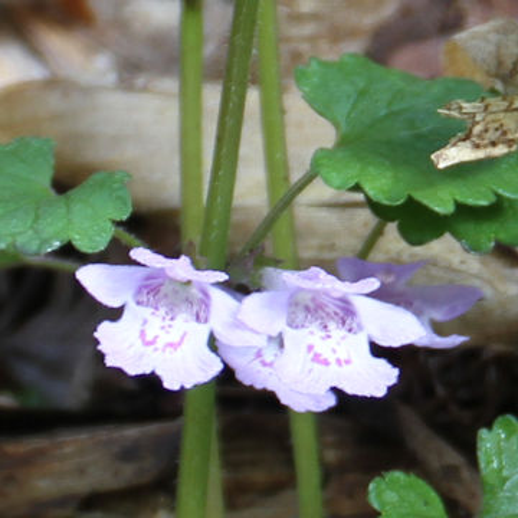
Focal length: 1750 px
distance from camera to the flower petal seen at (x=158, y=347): 5.2 inches
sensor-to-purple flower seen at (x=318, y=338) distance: 5.3 inches
